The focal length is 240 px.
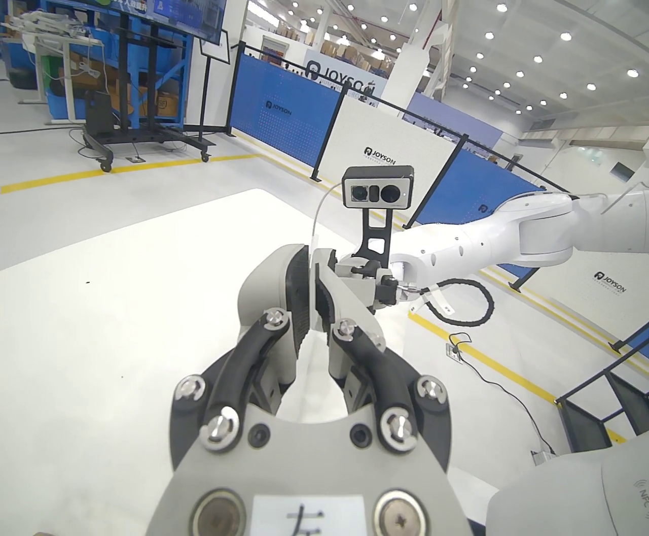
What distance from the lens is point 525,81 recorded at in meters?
4.874

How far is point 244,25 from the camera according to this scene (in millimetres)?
2702

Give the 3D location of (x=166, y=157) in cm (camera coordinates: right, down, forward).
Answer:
(-141.3, -105.2, 223.1)

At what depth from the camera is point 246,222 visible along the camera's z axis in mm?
622

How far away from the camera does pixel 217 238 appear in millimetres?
530

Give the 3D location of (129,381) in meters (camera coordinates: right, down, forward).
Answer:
(-0.221, 0.134, 0.275)

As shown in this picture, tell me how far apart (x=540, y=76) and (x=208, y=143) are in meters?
6.584

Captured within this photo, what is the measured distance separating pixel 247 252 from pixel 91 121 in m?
2.192

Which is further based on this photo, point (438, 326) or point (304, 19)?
point (304, 19)

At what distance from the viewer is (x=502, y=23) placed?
12.294ft

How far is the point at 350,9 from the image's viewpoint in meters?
5.248

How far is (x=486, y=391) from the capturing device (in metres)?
1.482

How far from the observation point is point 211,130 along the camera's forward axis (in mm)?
3172

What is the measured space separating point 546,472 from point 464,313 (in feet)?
6.778

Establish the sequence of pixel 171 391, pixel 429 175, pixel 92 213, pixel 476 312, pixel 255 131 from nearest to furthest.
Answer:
pixel 171 391, pixel 92 213, pixel 476 312, pixel 429 175, pixel 255 131

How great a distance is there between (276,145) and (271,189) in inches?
43.22

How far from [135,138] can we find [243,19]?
2.037 metres

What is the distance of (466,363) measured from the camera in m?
1.622

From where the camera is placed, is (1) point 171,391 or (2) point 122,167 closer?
(1) point 171,391

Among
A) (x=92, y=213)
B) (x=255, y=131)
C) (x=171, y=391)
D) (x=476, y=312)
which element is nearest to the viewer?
(x=171, y=391)

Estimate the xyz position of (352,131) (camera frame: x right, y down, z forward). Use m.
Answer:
(0.434, -1.606, 2.816)

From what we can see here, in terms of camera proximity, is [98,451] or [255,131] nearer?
[98,451]

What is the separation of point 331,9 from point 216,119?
4903 millimetres
